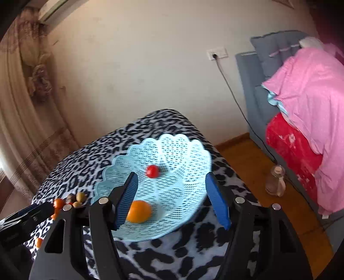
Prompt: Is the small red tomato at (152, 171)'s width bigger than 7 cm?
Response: No

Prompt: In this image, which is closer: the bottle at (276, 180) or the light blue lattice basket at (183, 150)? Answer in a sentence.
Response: The light blue lattice basket is closer.

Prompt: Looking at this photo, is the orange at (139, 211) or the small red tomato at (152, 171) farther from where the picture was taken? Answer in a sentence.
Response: That's the small red tomato.

